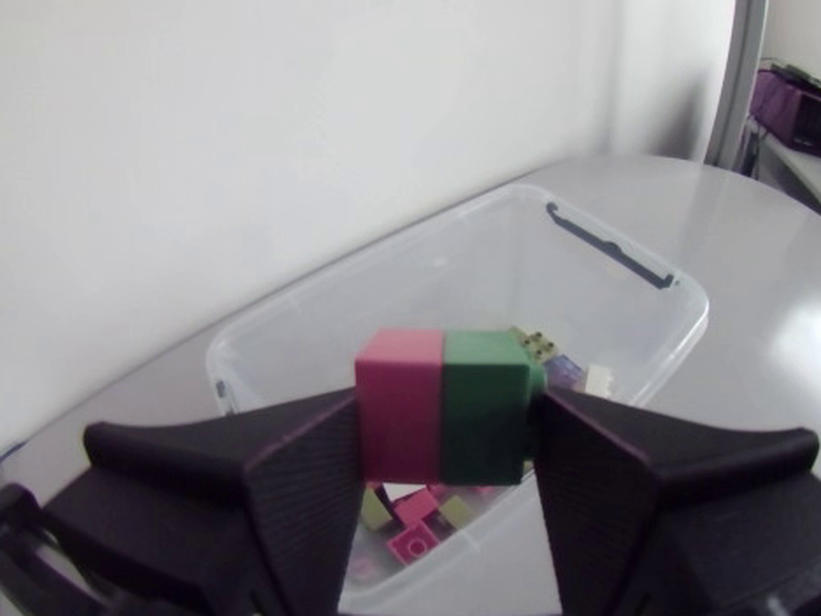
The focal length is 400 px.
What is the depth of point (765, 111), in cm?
90.3
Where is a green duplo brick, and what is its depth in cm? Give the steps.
Position in the image: (492, 376)
Endpoints: (443, 407), (527, 409)
Size in pixels = √((527 - 443)² + (409 - 407)²) = 84 px
True size ≈ 2.0 cm
Depth = focal length · true size / size in pixels = 400 · 2.0 / 84 = 9.5 cm
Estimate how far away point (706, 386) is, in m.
0.359
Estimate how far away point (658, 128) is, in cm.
96.2
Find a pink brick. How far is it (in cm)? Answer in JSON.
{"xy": [399, 365], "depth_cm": 8.8}
